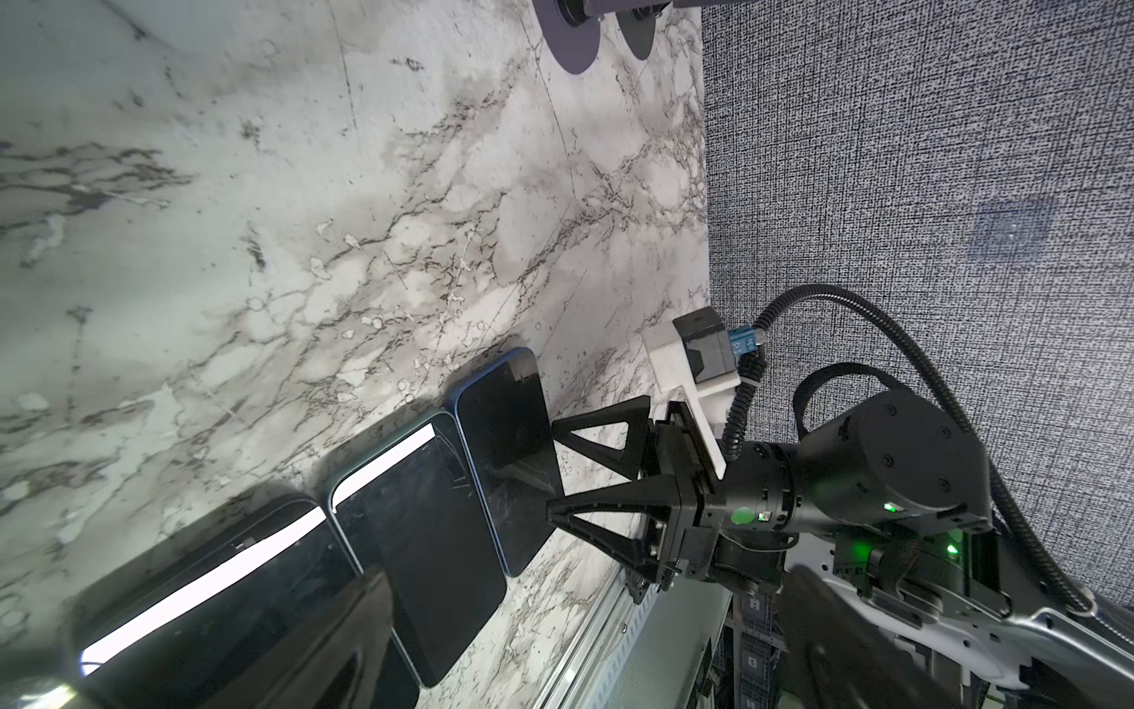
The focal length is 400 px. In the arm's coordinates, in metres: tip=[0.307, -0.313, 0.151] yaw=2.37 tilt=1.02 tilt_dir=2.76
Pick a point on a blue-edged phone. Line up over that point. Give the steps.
Blue-edged phone: at (498, 405)
Where the gripper would land: (303, 464)
Offset right in the image ≈ 0.103 m
Offset up in the image ≈ 0.006 m
Image right, in the arm's axes = (cos(yaw), sin(yaw)) = (cos(2.37), sin(2.37)) = (-0.717, 0.697)
Image up, in the arm's axes = (-sin(yaw), cos(yaw)) = (-0.697, -0.717)
Move = offset right × image right + offset up × image up = 0.103 × (-0.717, 0.697) + 0.006 × (-0.697, -0.717) = (-0.078, 0.067) m
New position = tip + move = (0.307, -0.313) + (-0.078, 0.067) = (0.229, -0.246) m
Distance to move = √((-0.078)² + 0.067²) = 0.103 m
Lined up to begin with (within 0.02 m)? 0.103 ≥ 0.02, so no
